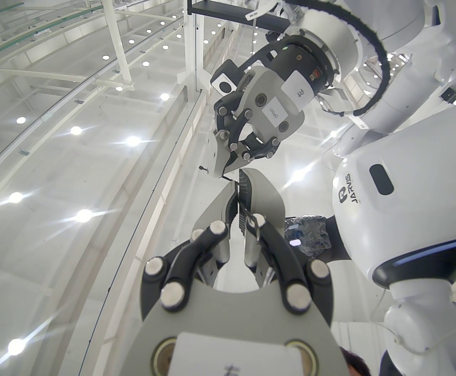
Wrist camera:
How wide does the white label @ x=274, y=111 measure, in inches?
The breadth of the white label @ x=274, y=111 is about 0.7 inches.

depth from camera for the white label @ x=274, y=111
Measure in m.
From where the picture was taken, the white label @ x=274, y=111 is about 0.170 meters away.

